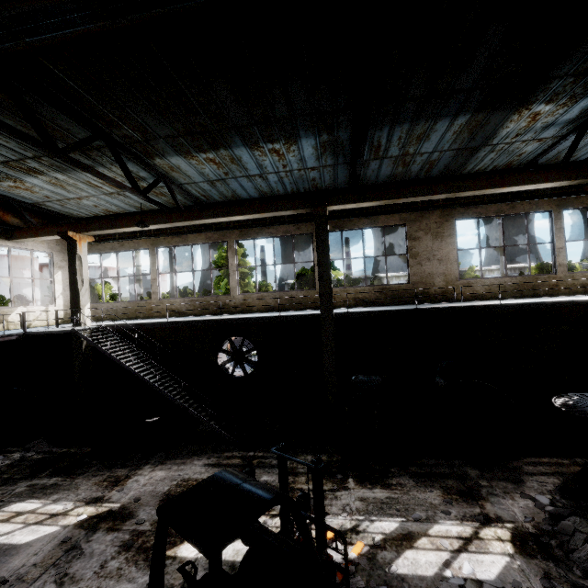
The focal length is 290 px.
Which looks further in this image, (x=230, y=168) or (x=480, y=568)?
(x=230, y=168)

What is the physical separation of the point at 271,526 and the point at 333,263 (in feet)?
80.8

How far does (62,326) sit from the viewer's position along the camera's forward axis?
12.6m

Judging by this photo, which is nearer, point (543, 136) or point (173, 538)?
point (173, 538)

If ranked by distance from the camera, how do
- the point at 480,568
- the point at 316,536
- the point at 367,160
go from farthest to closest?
the point at 367,160 > the point at 480,568 > the point at 316,536

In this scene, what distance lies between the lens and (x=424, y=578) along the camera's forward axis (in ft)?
15.7

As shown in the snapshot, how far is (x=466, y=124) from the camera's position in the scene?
350 inches

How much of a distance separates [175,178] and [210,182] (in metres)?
1.35

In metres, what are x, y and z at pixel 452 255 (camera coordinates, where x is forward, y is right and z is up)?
(12.54, 6.76, 1.63)

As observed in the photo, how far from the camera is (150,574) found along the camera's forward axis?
3.38m

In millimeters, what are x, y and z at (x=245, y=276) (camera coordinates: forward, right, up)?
(31094, -5101, 1895)

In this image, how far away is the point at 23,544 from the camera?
6.02 metres

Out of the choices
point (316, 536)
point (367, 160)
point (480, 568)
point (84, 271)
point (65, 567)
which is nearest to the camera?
point (316, 536)

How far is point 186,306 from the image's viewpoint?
47.1ft

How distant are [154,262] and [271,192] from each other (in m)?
6.76

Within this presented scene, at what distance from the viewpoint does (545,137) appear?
390 inches

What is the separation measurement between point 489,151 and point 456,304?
566 cm

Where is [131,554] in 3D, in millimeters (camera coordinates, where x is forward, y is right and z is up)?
(5609, -3094, -4970)

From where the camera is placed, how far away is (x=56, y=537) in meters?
6.13

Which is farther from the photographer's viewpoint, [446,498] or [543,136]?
[543,136]

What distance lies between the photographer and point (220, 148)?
9.41 m

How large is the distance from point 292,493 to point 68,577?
4.38m

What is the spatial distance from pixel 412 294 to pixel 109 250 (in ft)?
48.8
